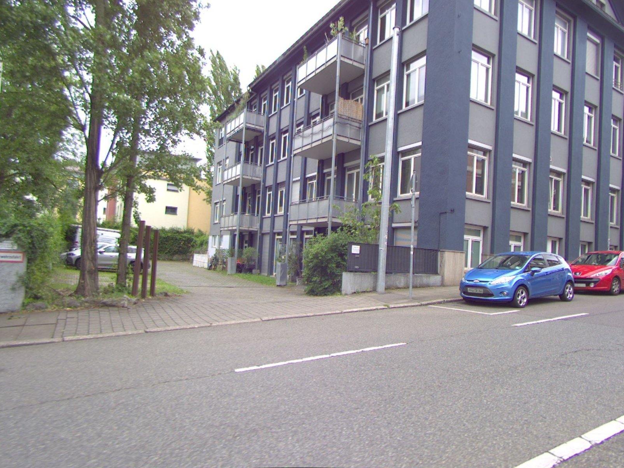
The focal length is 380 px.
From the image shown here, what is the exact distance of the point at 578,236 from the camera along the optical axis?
67.0 feet

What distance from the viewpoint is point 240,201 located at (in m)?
32.7

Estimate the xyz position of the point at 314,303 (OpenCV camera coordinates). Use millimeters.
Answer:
(62, 1786, 10292)

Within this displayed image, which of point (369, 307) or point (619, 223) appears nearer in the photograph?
point (369, 307)

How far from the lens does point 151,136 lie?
10.2m

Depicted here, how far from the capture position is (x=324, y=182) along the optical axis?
2253 cm

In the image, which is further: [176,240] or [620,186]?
[176,240]

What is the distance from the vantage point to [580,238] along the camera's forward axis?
21.0 metres

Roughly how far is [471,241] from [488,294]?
21.9ft

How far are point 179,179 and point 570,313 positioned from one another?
1088cm

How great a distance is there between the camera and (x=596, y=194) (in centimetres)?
2117

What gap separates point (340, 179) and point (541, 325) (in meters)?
14.3

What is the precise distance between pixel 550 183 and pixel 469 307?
13020mm

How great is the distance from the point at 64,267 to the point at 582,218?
27253 mm

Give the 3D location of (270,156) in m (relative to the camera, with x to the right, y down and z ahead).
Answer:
(-3.24, -5.74, 29.76)

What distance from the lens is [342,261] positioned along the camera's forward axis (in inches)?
611

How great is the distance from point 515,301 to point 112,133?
11.0 metres

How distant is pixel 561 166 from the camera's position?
63.8ft

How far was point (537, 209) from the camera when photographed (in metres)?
18.2

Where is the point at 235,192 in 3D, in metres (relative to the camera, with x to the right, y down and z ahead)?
(-6.92, -3.57, 34.43)

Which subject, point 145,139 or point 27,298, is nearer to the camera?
point 27,298

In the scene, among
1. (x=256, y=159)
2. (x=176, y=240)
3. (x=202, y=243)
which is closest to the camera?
(x=256, y=159)

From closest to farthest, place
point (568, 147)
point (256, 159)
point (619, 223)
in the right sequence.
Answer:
point (568, 147), point (619, 223), point (256, 159)
